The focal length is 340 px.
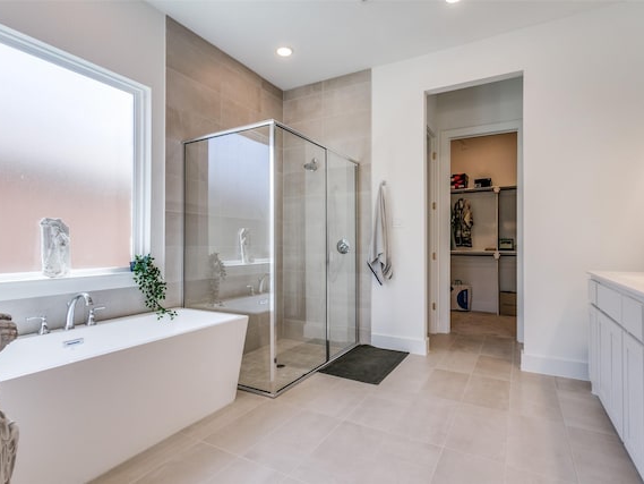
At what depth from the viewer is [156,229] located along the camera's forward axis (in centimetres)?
268

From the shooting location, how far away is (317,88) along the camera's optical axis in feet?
12.9

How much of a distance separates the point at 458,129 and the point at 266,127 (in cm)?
252

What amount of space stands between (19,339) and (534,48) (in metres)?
4.19

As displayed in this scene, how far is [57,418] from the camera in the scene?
147cm

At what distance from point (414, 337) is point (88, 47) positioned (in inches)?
138

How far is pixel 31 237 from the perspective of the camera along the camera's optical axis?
211 centimetres

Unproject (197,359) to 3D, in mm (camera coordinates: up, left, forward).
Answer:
(-716, 757, 2079)

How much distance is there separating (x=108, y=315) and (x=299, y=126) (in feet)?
9.19

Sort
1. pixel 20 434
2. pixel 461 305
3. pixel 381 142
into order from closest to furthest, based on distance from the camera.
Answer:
pixel 20 434 → pixel 381 142 → pixel 461 305

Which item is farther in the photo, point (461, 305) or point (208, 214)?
point (461, 305)

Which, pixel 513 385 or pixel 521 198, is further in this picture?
pixel 521 198

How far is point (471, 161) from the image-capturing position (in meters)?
5.54

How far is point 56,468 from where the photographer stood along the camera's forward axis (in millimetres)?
1479

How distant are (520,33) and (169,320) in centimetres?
371

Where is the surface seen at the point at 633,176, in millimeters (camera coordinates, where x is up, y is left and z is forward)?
(499, -2366, 2534)

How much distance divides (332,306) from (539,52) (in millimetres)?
2906

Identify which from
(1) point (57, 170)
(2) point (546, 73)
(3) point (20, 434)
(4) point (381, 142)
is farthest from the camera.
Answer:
(4) point (381, 142)

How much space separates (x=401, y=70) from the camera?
343cm

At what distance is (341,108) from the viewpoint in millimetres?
3776

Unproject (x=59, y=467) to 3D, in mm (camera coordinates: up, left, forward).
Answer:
(-974, 1135, 1488)

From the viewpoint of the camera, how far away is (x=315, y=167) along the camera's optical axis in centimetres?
331

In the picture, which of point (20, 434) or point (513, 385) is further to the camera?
point (513, 385)
